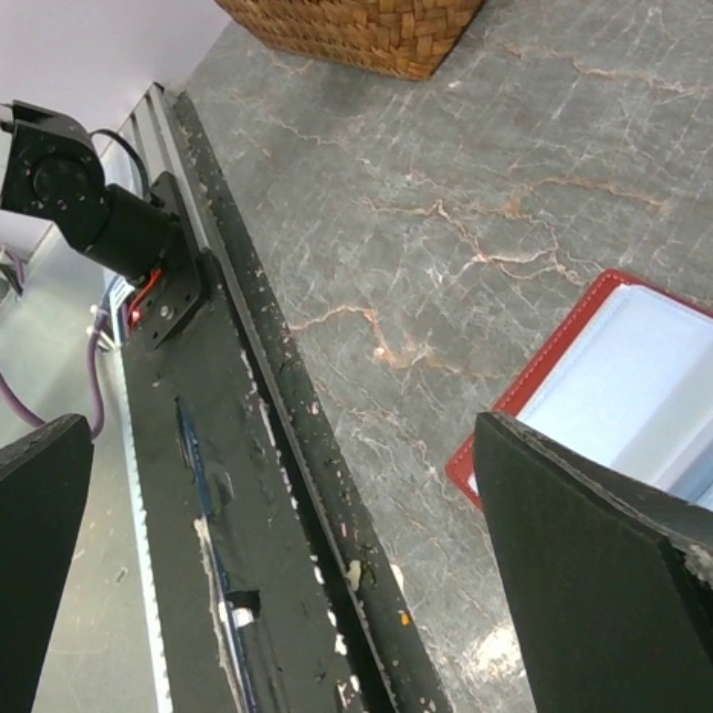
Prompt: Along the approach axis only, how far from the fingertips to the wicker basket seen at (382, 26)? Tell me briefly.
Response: Something like 282 mm.

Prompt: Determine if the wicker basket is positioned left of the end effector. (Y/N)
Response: N

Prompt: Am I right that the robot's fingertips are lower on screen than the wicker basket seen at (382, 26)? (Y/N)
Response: Y.

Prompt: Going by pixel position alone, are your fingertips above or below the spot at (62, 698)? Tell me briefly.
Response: In the camera image, the fingertips are above the spot at (62, 698).

